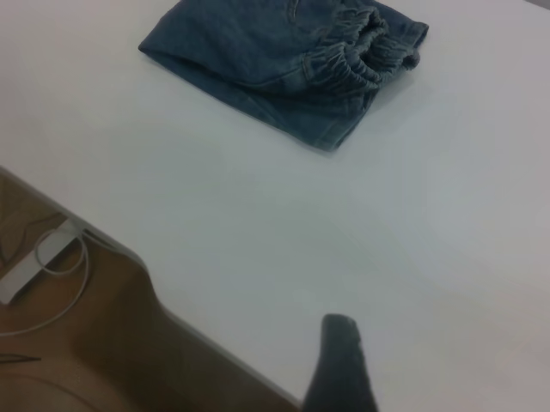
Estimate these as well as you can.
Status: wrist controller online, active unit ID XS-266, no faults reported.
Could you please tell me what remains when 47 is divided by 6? A remainder of 5.
Is the white power strip located at (x=30, y=262) in front of point (x=352, y=98), as seen from the camera? No
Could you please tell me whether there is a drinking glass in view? No, there isn't.
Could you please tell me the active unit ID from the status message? The active unit ID is XS-266.
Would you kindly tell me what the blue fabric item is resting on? The blue fabric item is resting on the white table.
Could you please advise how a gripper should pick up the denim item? Pinch a fold of the fabric gently and lift it slowly so it doesn't slip or snag.
